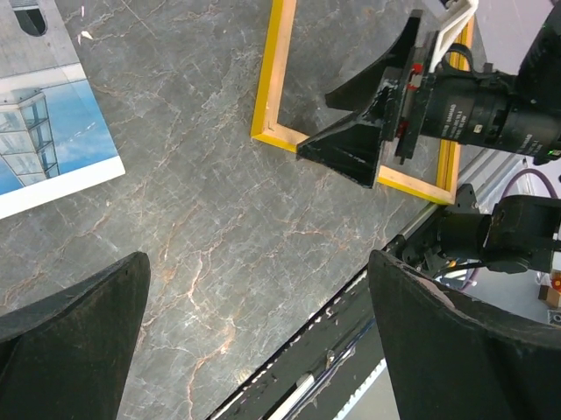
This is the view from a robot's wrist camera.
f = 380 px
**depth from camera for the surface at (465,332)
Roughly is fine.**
3 inches, roughly.

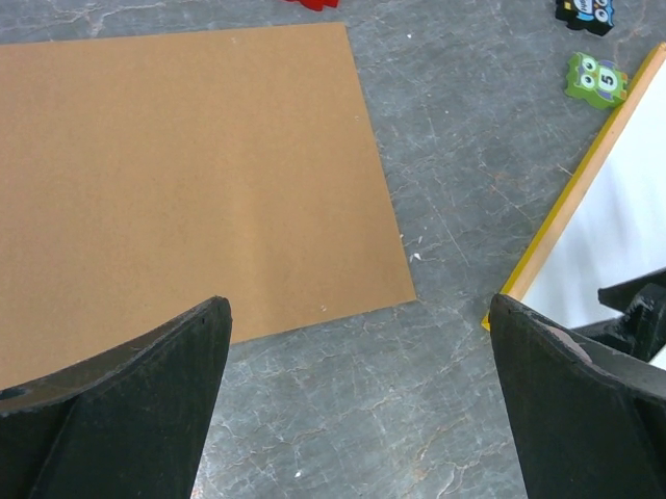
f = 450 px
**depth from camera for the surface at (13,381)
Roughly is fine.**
14 inches, roughly.

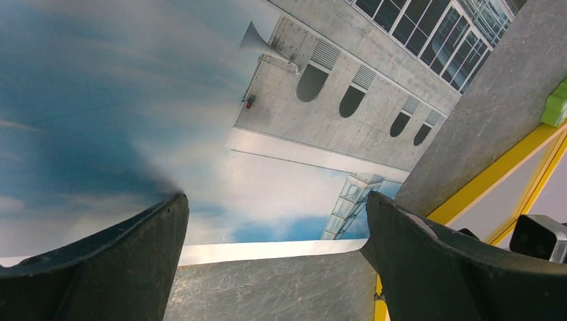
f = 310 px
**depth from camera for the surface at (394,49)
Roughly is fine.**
7 inches, roughly.

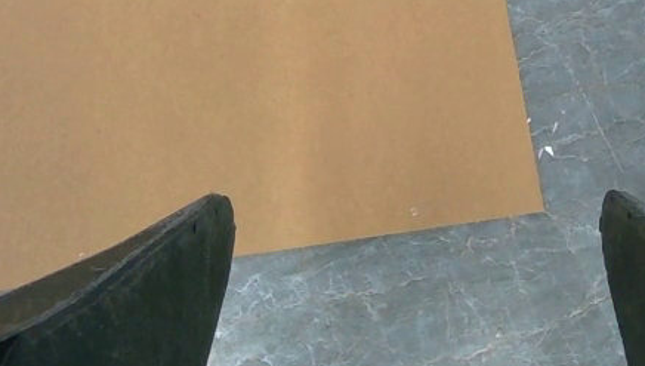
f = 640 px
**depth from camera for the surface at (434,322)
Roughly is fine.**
16 inches, roughly.

